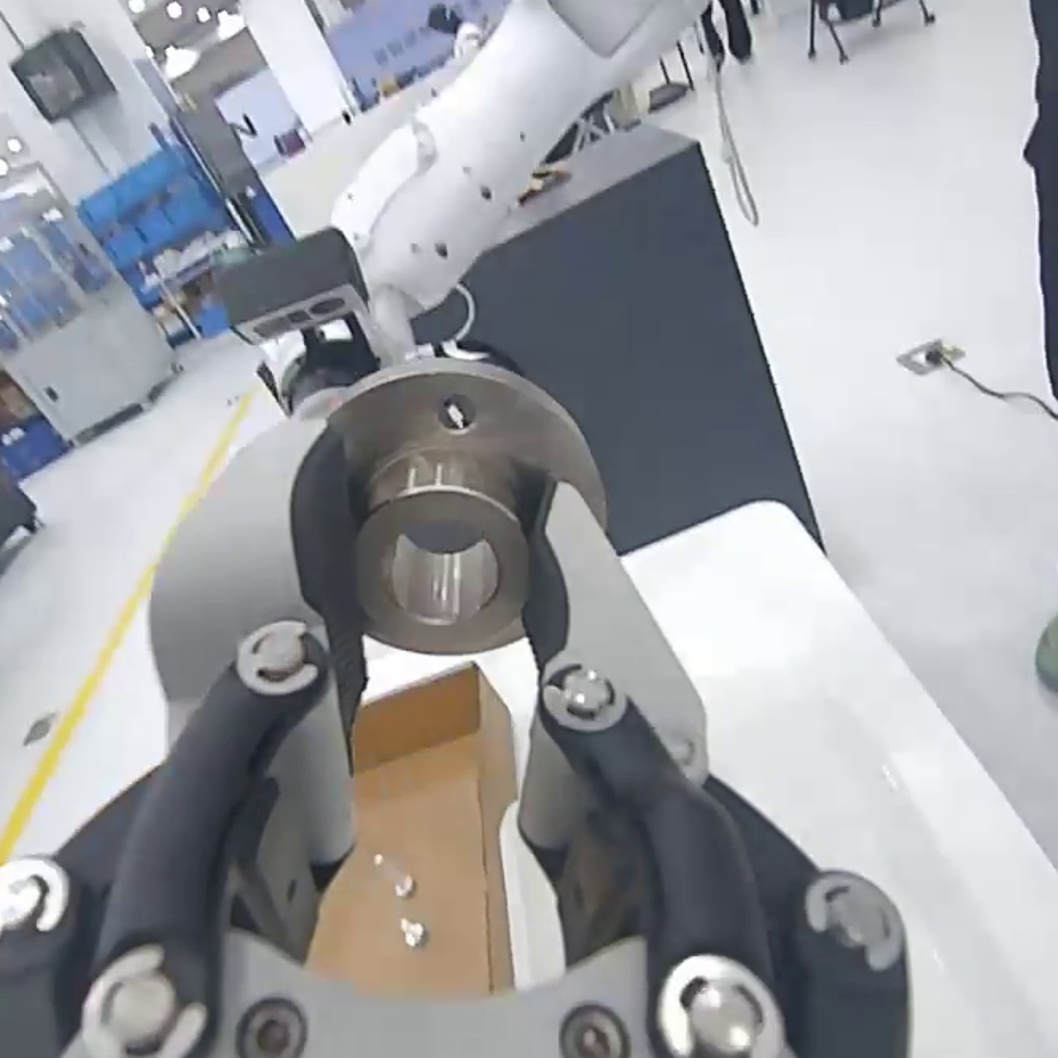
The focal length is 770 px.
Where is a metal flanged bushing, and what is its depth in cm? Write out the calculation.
Pixel: (452, 447)
Opposite edges: (452, 359), (496, 647)
Apparent size = sqrt((496 - 452)^2 + (647 - 359)^2) = 291 px
Actual size: about 5.1 cm
Depth = focal length * actual size / apparent size = 770 * 5.1 / 291 = 13.5 cm
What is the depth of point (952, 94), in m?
3.236
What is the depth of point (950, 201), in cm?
251.8
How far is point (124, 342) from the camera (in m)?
5.792
